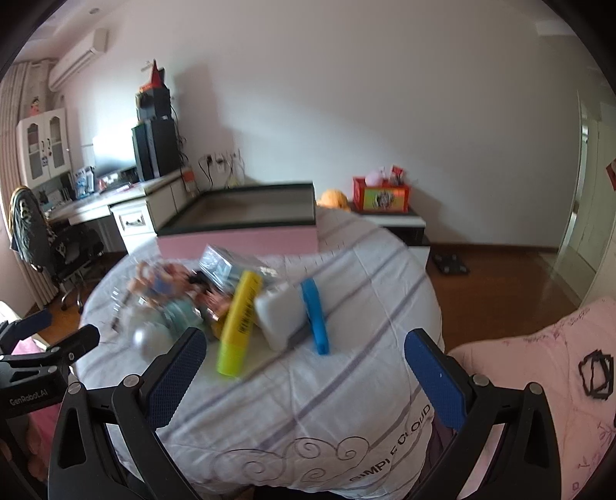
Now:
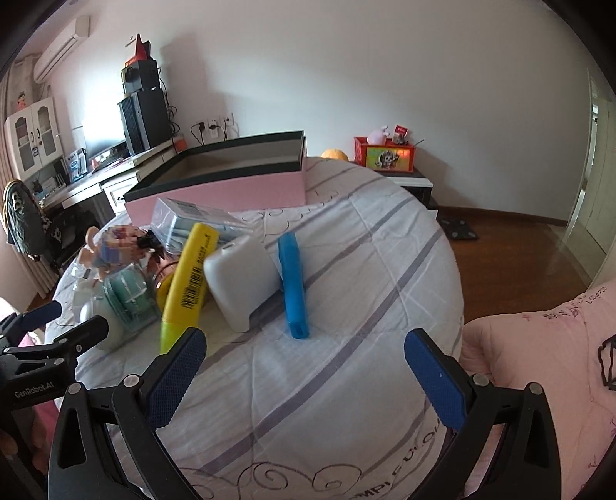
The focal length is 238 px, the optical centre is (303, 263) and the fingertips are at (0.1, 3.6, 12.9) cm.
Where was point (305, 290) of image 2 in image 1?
[325, 321]
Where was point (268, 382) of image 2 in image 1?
[303, 384]
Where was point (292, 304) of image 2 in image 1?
[318, 331]
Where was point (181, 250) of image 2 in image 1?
[233, 290]
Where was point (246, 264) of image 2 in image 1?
[287, 303]
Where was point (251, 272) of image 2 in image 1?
[290, 308]
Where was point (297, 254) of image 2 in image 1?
[317, 295]
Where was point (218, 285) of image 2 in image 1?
[266, 317]
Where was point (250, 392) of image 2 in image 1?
[291, 391]
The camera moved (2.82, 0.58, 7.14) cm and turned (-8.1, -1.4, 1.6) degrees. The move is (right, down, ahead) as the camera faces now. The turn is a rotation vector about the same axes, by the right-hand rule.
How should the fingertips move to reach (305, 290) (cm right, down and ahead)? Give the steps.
Same point in image 1: (325, 321)
Lens distortion: small
Without the rotation = (325, 321) rotated by (8.1, 1.4, -1.6) degrees = (331, 286)
Disparity in x = 331 − 305 = 26 px
Pixels from centre = 331 − 303 = 28 px
Depth = (focal length × move right − pixels from centre × move ahead) ÷ disparity = (238 × 2.82 − 28 × 7.14) ÷ 26 = (671.16 − 199.92) ÷ 26 = 471.24 ÷ 26 = 18.1 cm
Right of the camera = (x − centre x) × depth ÷ focal length = (305 − 303) × 18.1 ÷ 238 = 0.2 cm
Down from the camera = (y − centre y) × depth ÷ focal length = (290 − 263) × 18.1 ÷ 238 = 2.1 cm
From the fingertips = (right, down, depth) − fingertips = (0.2, 2.1, 18.1) − (0.1, 3.6, 12.9) = (0.1, -1.5, 5.2) cm
Between the fingers? no
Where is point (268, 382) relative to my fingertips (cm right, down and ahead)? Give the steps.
Same point in image 1: (303, 384)
Lens distortion: too large to triangulate
Depth ≈ 12.9 cm
Right of the camera ≈ -2.1 cm
Down from the camera ≈ 7.2 cm
From the fingertips = (right, down, depth) − fingertips = (-2.1, 7.2, 12.9) − (0.1, 3.6, 12.9) = (-2.2, 3.6, 0.0) cm
Between the fingers? no
